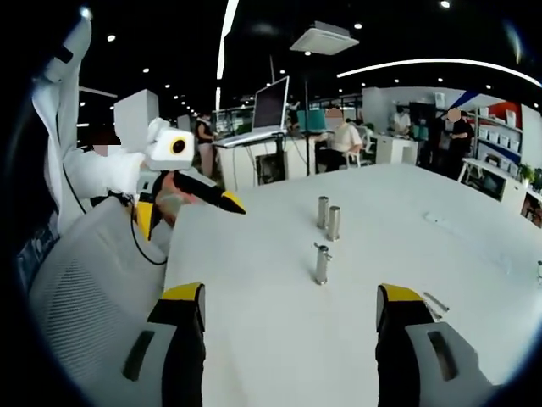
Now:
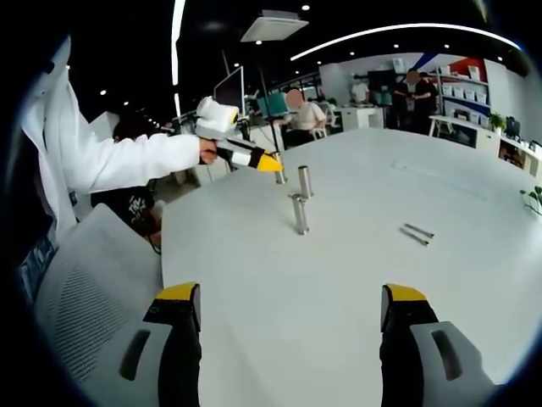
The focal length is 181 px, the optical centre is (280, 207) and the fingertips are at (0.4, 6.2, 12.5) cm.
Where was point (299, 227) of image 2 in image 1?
[317, 276]
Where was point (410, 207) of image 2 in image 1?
[431, 270]
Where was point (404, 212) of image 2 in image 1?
[424, 275]
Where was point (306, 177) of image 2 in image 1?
[335, 219]
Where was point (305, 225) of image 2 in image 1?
[324, 274]
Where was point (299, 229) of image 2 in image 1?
[317, 278]
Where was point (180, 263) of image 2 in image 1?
[188, 277]
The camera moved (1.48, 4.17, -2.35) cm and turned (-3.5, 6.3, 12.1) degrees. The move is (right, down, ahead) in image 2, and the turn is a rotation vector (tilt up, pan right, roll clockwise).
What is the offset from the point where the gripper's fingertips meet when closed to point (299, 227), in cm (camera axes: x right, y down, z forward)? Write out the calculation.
In image 1: (317, 276)
Lens distortion: too large to triangulate
Depth by eye ≈ 26.6 cm
Right of the camera = (x - centre x) * depth / focal length = (299 - 280) * 26.6 / 181 = 2.8 cm
Down from the camera = (y - centre y) * depth / focal length = (227 - 207) * 26.6 / 181 = 2.9 cm
Offset = (right, down, depth) - fingertips = (2.8, 2.9, 26.6) - (0.4, 6.2, 12.5) = (2.4, -3.3, 14.1) cm
Between the fingers? no
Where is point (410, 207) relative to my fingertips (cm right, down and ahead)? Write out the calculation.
In image 1: (431, 270)
Lens distortion: too large to triangulate
Depth by eye ≈ 25.9 cm
Right of the camera ≈ 22.7 cm
Down from the camera ≈ -0.1 cm
Offset = (right, down, depth) - fingertips = (22.7, -0.1, 25.9) - (0.4, 6.2, 12.5) = (22.3, -6.3, 13.4) cm
Between the fingers? no
